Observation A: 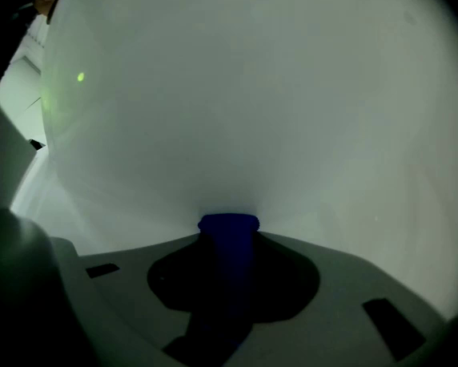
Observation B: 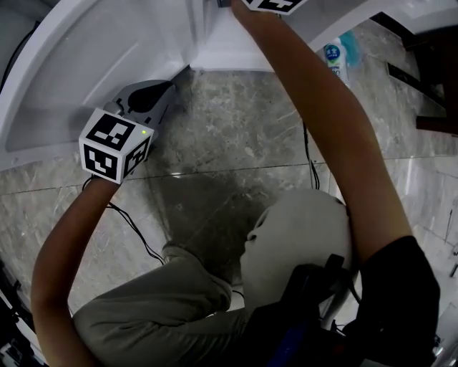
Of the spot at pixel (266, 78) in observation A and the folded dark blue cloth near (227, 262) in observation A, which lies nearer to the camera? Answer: the spot at pixel (266, 78) in observation A
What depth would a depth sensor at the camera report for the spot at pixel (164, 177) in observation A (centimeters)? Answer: 9.0 centimeters
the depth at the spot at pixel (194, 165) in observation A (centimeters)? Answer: 8.6 centimeters
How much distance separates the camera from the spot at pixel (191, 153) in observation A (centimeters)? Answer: 8.3 centimeters
